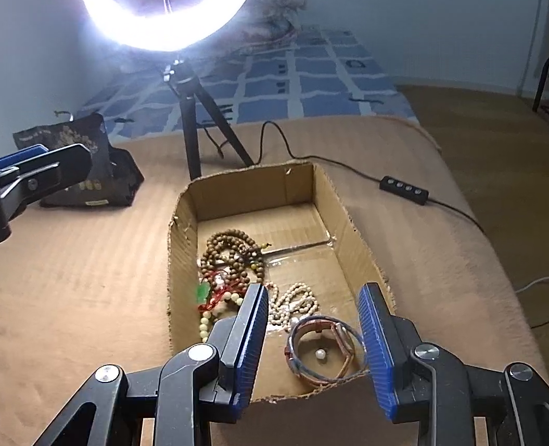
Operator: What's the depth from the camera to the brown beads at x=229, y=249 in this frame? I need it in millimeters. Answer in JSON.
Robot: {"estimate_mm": 359}
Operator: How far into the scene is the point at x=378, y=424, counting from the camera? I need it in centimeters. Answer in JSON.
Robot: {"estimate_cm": 21.8}
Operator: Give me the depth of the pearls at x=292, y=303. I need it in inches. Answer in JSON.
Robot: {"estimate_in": 12.0}
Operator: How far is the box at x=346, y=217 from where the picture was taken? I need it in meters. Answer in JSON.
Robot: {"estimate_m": 0.310}
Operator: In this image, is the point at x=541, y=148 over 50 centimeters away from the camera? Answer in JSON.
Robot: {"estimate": true}
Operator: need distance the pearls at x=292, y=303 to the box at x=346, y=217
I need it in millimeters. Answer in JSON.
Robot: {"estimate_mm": 100}
